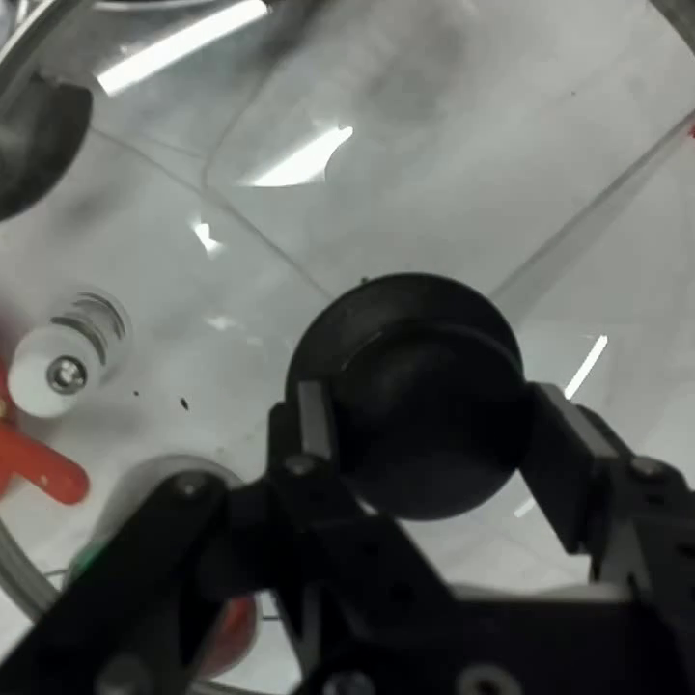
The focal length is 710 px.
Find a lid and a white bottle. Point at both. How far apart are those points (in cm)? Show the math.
Lid: at (334, 146), depth ≈ 31.4 cm
White bottle: at (72, 350), depth ≈ 31.0 cm
Offset in the image plane ≈ 14.6 cm
Depth offset = 31.4 − 31.0 = 0.4 cm
Total distance = √(offset in the image plane² + depth offset²) = √(14.6² + 0.4²) = 14.6 cm
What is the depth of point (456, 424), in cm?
15.5
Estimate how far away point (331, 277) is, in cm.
33.7
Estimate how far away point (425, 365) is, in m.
0.15
